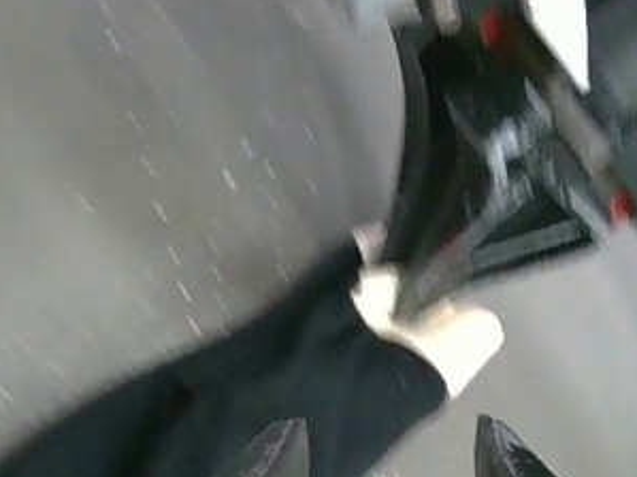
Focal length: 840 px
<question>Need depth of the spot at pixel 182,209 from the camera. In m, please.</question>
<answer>0.288</answer>
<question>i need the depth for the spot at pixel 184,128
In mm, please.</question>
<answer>297</answer>
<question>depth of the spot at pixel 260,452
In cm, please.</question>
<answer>12.3</answer>
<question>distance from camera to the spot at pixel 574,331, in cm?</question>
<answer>40.6</answer>
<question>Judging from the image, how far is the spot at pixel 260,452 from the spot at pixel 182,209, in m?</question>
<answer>0.174</answer>
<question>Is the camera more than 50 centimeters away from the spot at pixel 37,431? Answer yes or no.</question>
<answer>No.</answer>
